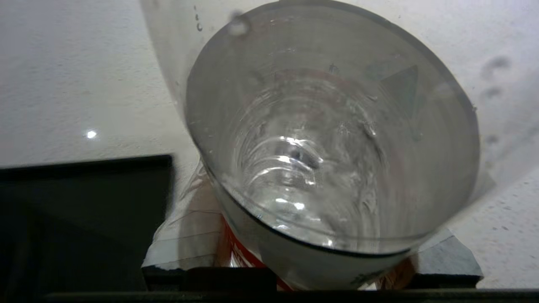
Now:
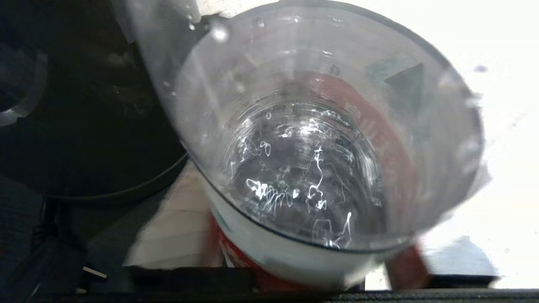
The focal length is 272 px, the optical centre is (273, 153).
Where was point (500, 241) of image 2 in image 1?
out of view
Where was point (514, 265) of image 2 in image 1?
out of view
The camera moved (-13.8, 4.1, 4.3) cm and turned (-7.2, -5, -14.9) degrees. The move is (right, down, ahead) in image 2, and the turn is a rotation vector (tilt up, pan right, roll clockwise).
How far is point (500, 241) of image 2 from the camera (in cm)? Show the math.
Same point in image 1: out of view, so can't triangulate
Depth ≈ 15.0 cm
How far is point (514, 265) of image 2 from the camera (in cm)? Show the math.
Same point in image 1: out of view, so can't triangulate
Depth ≈ 14.5 cm
